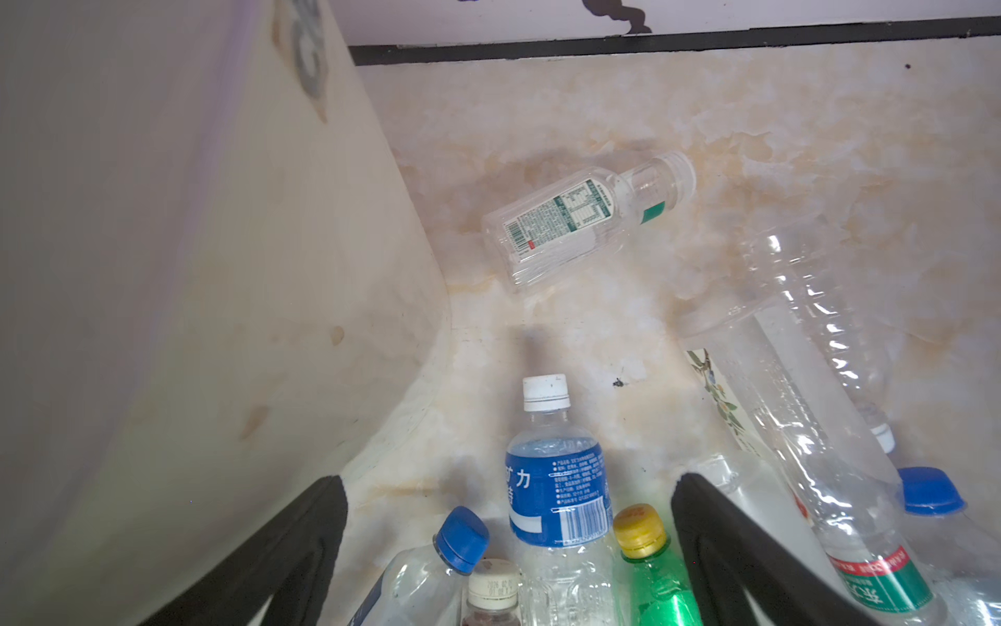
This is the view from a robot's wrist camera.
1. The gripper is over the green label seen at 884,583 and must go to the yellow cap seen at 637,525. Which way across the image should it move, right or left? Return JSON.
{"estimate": "left"}
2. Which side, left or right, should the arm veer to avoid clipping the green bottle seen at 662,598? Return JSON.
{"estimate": "left"}
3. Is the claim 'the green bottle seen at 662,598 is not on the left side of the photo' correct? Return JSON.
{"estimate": "yes"}
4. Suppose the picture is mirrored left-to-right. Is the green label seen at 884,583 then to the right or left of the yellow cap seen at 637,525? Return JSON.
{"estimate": "left"}
